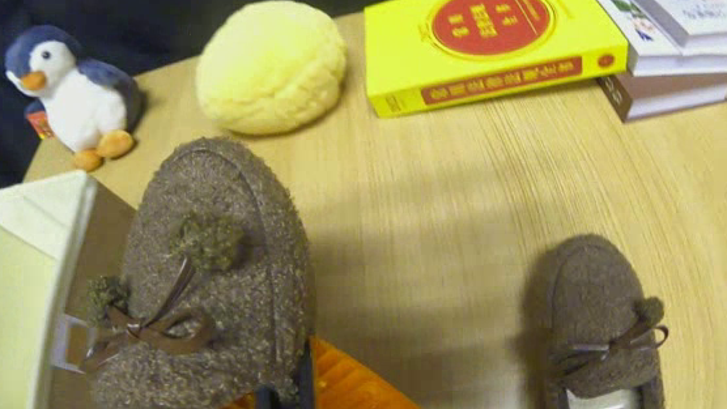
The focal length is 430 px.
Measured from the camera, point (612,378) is 20.1 centimeters away.
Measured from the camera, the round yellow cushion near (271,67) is 36.7 centimeters away.
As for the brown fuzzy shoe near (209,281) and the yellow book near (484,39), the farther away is the yellow book.
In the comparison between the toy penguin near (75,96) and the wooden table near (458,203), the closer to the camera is the wooden table.
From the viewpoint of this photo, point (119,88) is 46.7 centimeters away.
